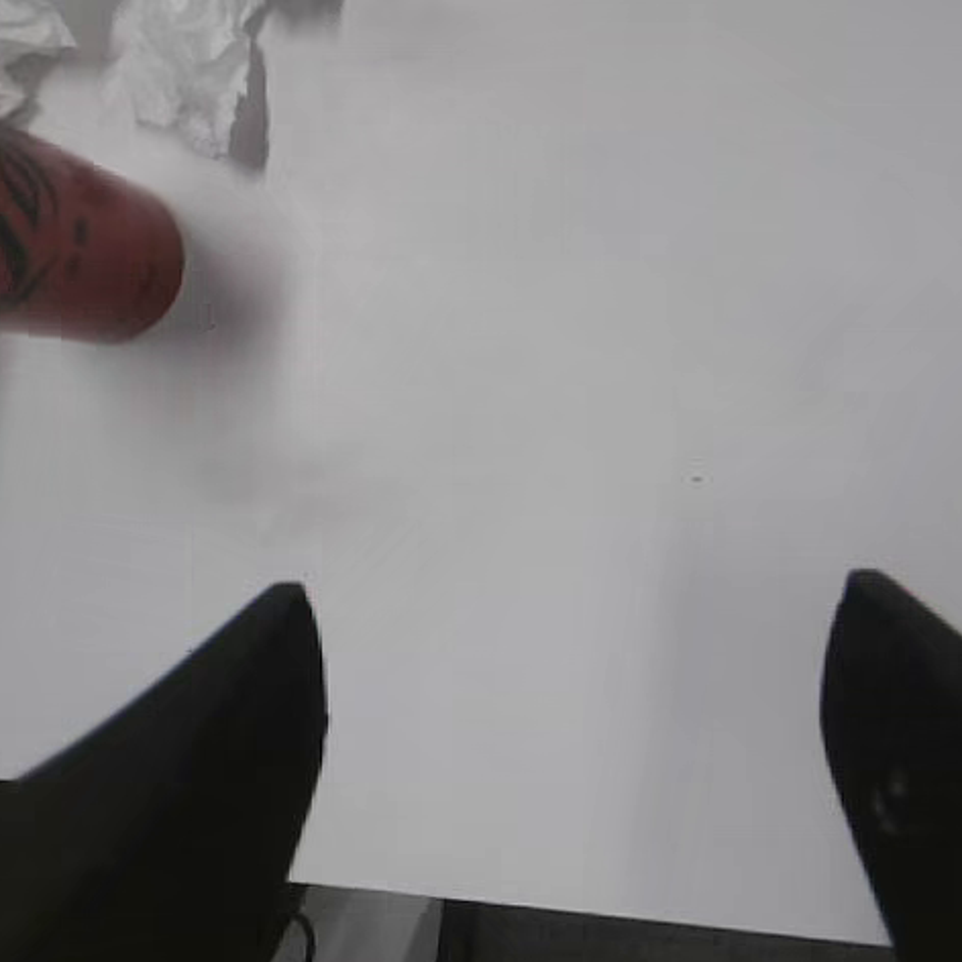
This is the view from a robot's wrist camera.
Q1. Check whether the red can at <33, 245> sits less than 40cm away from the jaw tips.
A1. Yes

